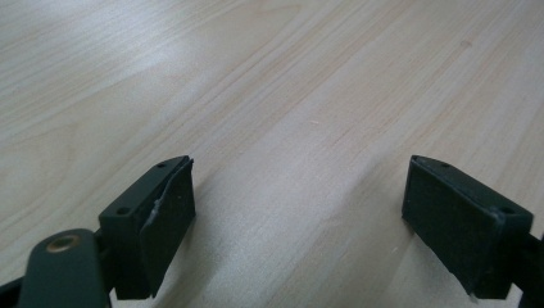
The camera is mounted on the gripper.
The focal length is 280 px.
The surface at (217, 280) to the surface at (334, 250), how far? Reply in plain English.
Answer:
Around 43 millimetres, point to point.
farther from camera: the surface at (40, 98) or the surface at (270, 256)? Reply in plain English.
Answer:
The surface at (40, 98) is the farther one.
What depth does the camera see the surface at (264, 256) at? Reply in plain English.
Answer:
101 millimetres, roughly.
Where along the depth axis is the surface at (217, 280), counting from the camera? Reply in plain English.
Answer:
About 97 millimetres from the camera.
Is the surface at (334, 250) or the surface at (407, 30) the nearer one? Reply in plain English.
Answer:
The surface at (334, 250), by the look of it.
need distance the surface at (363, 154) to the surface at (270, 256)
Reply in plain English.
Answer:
That's roughly 58 millimetres.
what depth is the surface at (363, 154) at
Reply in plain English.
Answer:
Around 120 millimetres.
